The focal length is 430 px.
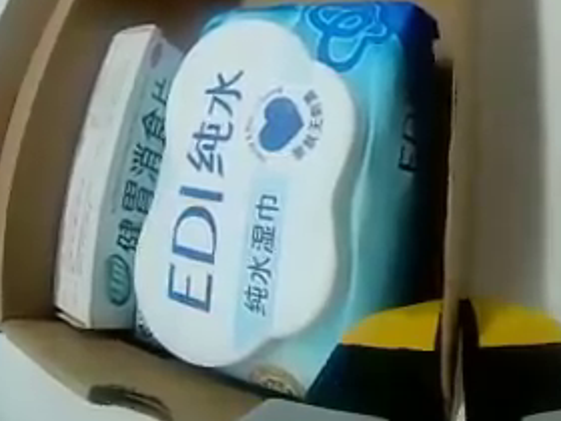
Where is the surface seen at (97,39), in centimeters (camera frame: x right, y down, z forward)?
(-8.5, -6.4, 16.1)

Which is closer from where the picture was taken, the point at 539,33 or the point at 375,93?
the point at 375,93

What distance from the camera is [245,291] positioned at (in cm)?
11.9

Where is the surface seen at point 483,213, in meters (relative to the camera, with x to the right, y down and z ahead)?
(0.075, 0.003, 0.145)

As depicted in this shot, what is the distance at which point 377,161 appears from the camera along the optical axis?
11.5 cm

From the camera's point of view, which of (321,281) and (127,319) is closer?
(321,281)

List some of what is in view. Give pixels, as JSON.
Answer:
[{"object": "box wall", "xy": [463, 51]}]

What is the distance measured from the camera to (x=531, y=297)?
0.132 metres

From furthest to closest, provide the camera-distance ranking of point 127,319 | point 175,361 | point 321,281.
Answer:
1. point 127,319
2. point 175,361
3. point 321,281

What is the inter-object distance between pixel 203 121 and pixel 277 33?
37mm

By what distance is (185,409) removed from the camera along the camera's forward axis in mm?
107

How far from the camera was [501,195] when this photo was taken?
0.143 metres

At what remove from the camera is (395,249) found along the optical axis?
4.67 inches

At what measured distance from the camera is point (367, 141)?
11.5cm

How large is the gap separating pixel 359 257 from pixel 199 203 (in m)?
0.051

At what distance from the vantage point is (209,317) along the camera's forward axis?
12.4 centimetres

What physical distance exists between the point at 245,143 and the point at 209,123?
1.7 centimetres

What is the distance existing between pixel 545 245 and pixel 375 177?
0.074m
